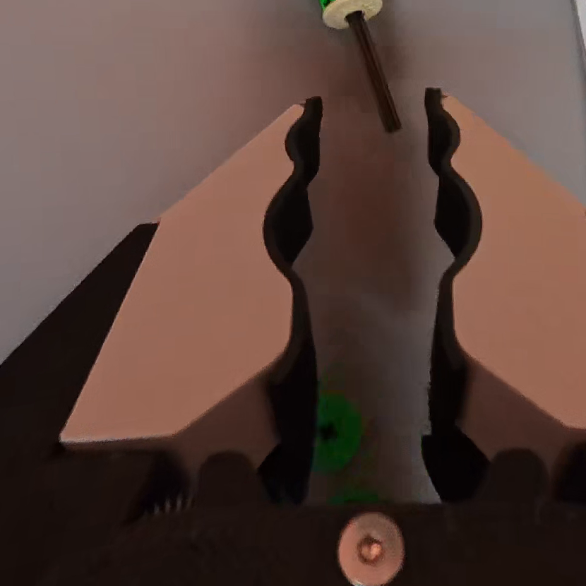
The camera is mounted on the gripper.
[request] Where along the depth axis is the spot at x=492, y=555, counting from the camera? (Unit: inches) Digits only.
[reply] 2.2
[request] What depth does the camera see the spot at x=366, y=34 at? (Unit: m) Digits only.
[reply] 0.148
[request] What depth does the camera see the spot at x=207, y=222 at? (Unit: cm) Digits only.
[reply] 9.7
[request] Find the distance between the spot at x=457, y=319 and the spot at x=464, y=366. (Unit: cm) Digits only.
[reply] 0.7
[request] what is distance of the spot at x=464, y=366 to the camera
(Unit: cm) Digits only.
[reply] 7.3
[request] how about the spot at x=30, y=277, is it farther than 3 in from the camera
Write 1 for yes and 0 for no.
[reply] 1
